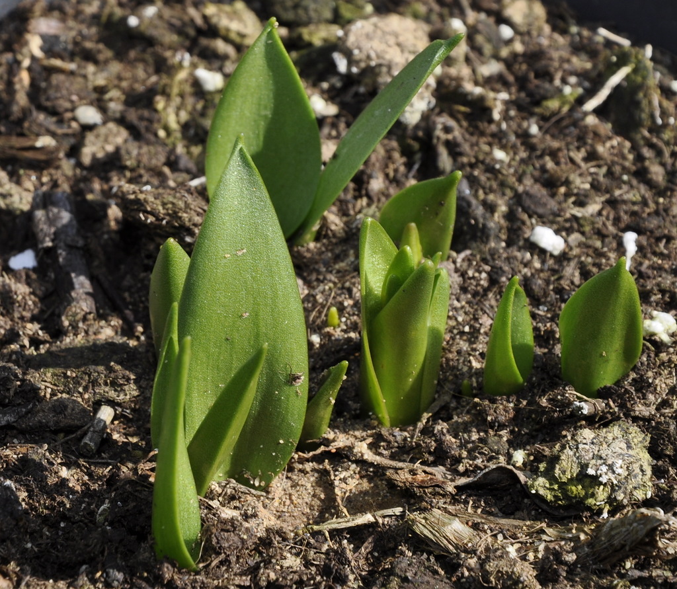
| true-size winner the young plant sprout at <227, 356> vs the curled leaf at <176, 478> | the young plant sprout |
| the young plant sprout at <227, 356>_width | 23 mm |
